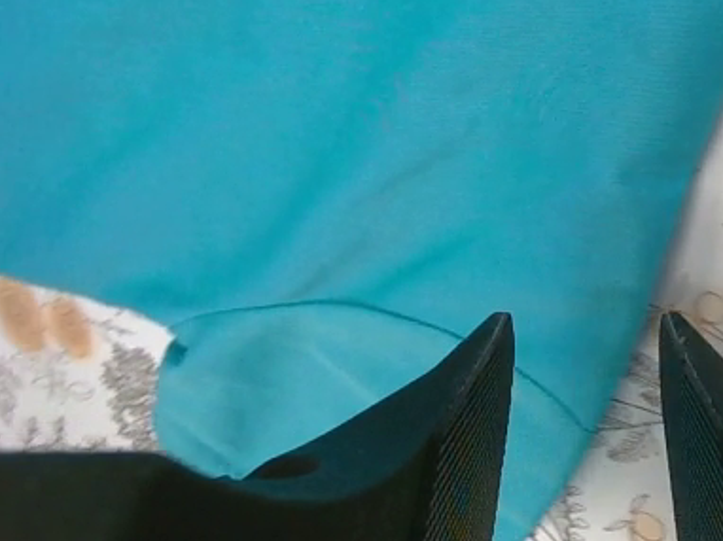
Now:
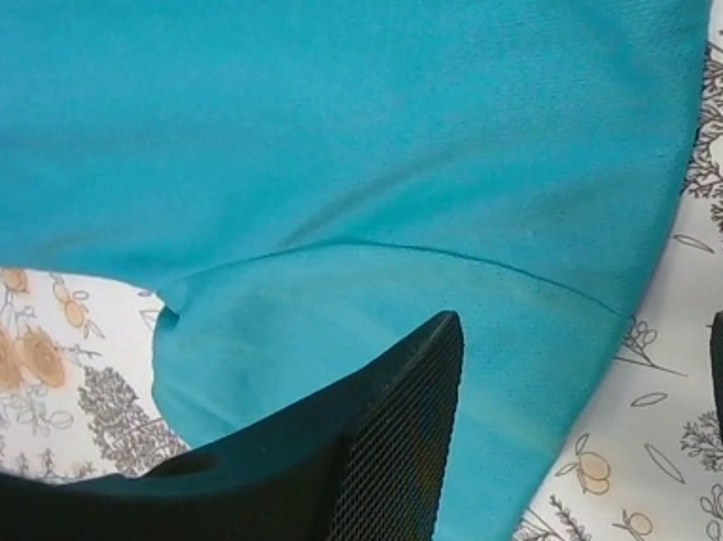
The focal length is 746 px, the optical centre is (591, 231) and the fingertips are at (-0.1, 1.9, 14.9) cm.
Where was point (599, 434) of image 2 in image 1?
[658, 497]
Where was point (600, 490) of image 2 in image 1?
out of view
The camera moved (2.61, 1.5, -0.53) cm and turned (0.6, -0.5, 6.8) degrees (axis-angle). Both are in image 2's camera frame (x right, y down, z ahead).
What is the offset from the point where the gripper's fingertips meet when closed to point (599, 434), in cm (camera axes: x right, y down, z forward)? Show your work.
In image 1: (658, 497)
Lens distortion: small
With the camera's turn undone = (658, 497) rotated by (-0.6, 0.5, -6.8) degrees = (696, 496)
Parallax in x = 696 - 599 = 97 px
Pixels from centre = 696 - 591 = 105 px
Depth = (focal length * move right - pixels from centre * move ahead) / parallax = (746 * 2.61 - 105 * (-0.53)) / 97 = (1947.06 - (-55.65)) / 97 = 2002.71 / 97 = 20.6 cm
Right of the camera = (x - centre x) * depth / focal length = (599 - 591) * 20.6 / 746 = 0.2 cm
Down from the camera = (y - centre y) * depth / focal length = (434 - 231) * 20.6 / 746 = 5.6 cm
From the fingertips = (right, down, depth) - fingertips = (0.2, 5.6, 20.6) - (-0.1, 1.9, 14.9) = (0.3, 3.7, 5.7) cm
Between the fingers? no
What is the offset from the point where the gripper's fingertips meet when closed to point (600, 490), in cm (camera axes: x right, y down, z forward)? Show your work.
In image 1: out of view, so can't triangulate
Estimated depth: about 20.8 cm
Right of the camera = (x - centre x) * depth / focal length = (600 - 591) * 20.8 / 746 = 0.3 cm
Down from the camera = (y - centre y) * depth / focal length = (490 - 231) * 20.8 / 746 = 7.2 cm
From the fingertips = (right, down, depth) - fingertips = (0.3, 7.2, 20.8) - (-0.1, 1.9, 14.9) = (0.4, 5.3, 5.9) cm
Between the fingers? no
